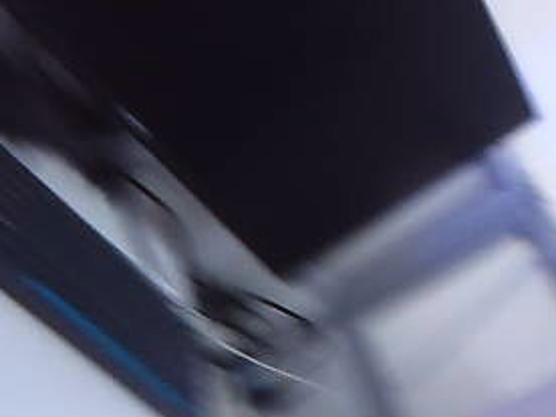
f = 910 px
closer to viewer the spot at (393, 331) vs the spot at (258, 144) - The spot at (258, 144).
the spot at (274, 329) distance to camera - 1.13 meters.
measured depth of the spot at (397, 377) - 1.09 meters.
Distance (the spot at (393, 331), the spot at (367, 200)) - 0.27 meters.
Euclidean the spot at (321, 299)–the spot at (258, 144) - 0.37 meters.
